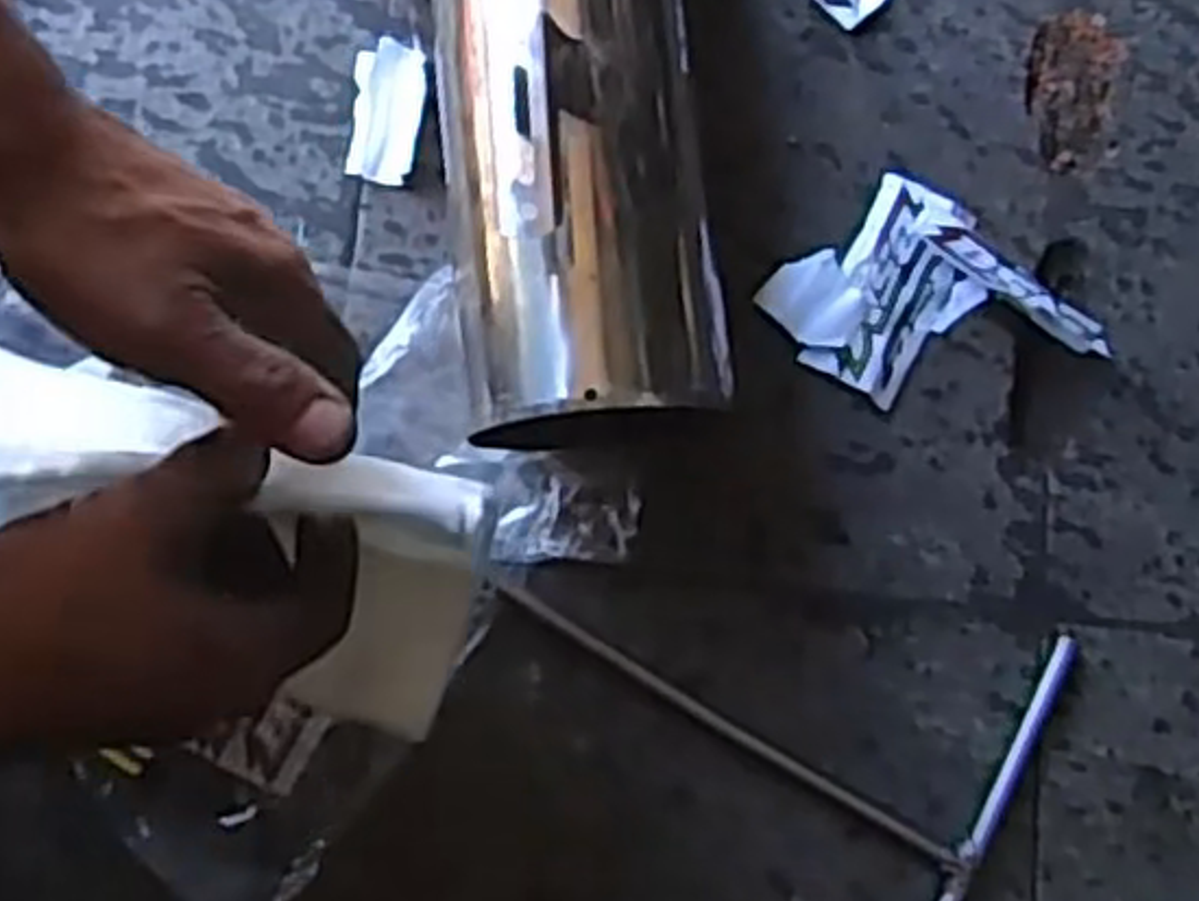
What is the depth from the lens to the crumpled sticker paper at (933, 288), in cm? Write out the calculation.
Opposite edges: (885, 174), (1105, 358)
Physical span across the view ≈ 12.1 cm
Apparent span = √((1105 − 885)² + (358 − 174)²) = 287 px
Focal length ≈ 1390 px
Distance from the camera = focal length × physical span / apparent span = 1390 × 12.1 / 287 = 58.6 cm
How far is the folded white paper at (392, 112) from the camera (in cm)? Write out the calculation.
Opposite edges: (394, 37), (379, 187)
Physical span across the view ≈ 6.5 cm
Apparent span = √((394 − 379)² + (187 − 37)²) = 151 px
Distance from the camera = focal length × physical span / apparent span = 1390 × 6.5 / 151 = 59.8 cm
